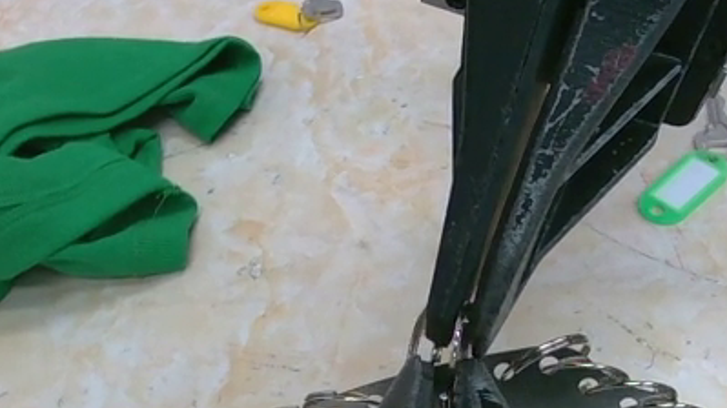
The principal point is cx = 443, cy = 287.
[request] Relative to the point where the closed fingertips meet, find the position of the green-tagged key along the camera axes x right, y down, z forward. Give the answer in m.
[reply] (0.113, -0.069, 0.168)
